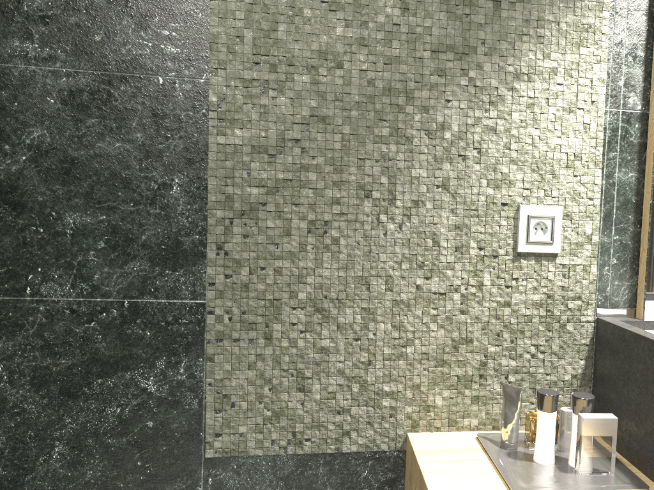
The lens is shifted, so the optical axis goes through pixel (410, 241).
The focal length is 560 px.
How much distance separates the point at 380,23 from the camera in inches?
56.2

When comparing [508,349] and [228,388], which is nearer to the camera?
[228,388]

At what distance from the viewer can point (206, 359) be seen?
1412 millimetres

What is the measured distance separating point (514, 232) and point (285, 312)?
0.64 metres

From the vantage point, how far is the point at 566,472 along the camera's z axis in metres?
1.31

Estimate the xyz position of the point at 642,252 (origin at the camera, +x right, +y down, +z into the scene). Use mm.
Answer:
(649, 32, 1564)

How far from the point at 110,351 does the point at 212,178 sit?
0.50 m

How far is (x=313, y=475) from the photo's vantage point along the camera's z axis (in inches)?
58.0

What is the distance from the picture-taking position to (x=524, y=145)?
4.94 feet

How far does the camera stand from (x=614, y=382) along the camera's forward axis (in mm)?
1461

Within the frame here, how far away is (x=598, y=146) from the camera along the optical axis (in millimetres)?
1538

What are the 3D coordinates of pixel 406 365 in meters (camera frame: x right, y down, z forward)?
(-0.01, 0.33, 1.49)

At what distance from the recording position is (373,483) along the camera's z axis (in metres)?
1.50

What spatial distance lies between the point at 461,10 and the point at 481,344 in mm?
889

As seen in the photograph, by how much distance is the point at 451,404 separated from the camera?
4.98 ft

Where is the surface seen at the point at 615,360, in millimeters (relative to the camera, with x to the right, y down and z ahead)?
(536, 312, 1458)

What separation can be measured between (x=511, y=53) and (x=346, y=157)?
0.52m

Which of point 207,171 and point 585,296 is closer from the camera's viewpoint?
point 207,171

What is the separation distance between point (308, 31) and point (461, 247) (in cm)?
68

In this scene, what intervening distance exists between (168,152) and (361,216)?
50cm
